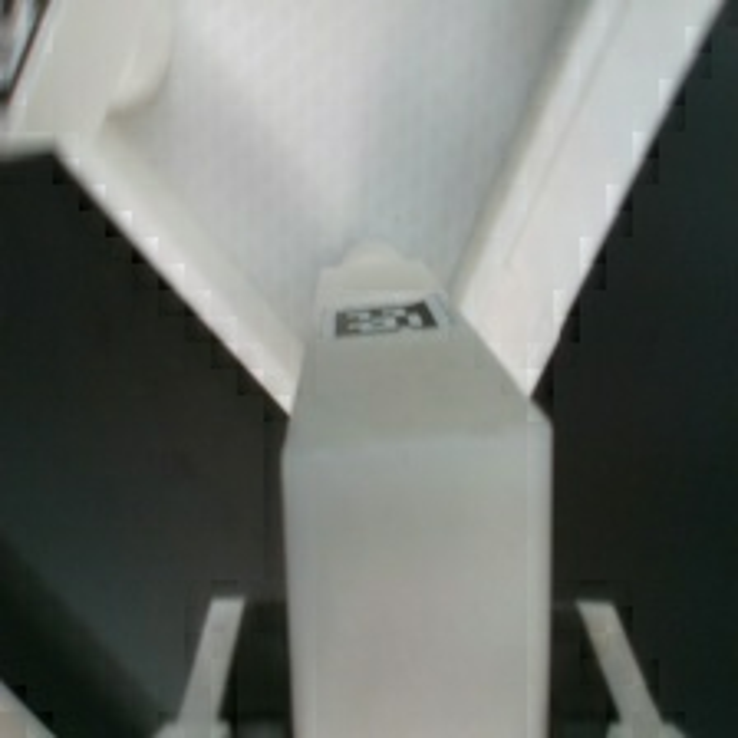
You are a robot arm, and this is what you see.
* **distance from camera to point (140, 584):** 0.215 m
* **closer to camera (point (143, 219) vs point (143, 314)):** point (143, 219)
* **point (159, 400) range from camera:** 0.203 m
* **point (509, 182) depth (from camera):** 0.166 m
* **point (314, 255) camera distance:** 0.189 m
* **lens-to-point (278, 545) distance:** 0.211 m
* **point (143, 314) → point (143, 219) length:** 0.042 m
